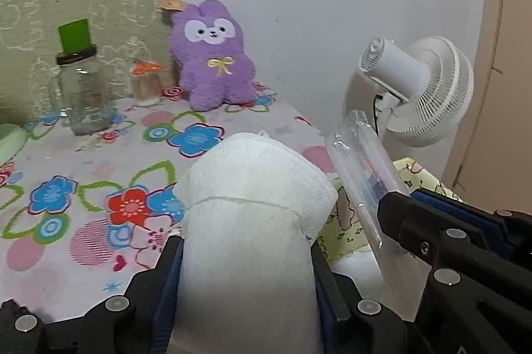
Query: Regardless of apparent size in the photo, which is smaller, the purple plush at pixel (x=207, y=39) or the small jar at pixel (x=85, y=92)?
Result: the small jar
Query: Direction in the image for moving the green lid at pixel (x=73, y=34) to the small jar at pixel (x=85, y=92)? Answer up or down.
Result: down
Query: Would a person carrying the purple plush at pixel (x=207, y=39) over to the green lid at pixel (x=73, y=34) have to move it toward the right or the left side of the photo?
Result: left
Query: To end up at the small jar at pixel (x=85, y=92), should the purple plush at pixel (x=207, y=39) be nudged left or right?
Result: left
